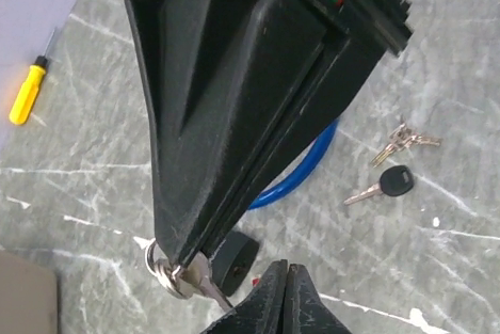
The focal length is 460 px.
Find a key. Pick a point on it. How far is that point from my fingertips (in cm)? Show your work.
Where the fingertips would meet: at (290, 272), depth ~ 14.9 cm
Key: at (393, 186), depth ~ 40.1 cm
Forward = object depth - fingertip depth = 40.1 - 14.9 = 25.2 cm
Right of the fingertips ~ 8.0 cm
Down from the fingertips ~ -4.5 cm
Straight-line distance = sqrt(forward**2 + right**2 + down**2) = sqrt(25.2**2 + 8.0**2 + (-4.5)**2) = 26.8 cm
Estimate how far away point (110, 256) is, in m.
0.49
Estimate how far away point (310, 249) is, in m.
0.41
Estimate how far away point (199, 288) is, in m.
0.14
